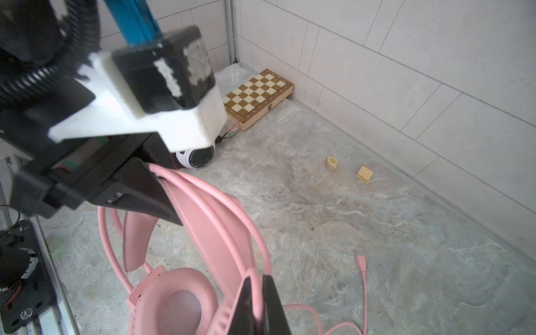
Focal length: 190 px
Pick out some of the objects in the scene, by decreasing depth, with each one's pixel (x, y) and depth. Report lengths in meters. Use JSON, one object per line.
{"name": "small wooden block", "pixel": [332, 163], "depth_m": 0.489}
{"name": "small wooden block", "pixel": [364, 174], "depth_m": 0.473}
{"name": "pink cable", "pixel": [160, 171], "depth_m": 0.138}

